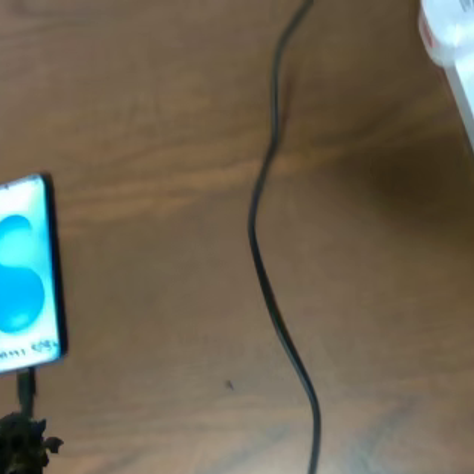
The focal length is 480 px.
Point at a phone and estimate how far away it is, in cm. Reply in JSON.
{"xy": [23, 341], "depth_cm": 38.3}
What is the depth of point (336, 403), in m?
0.334
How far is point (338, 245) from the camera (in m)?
0.355
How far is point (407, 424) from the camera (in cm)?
32.2
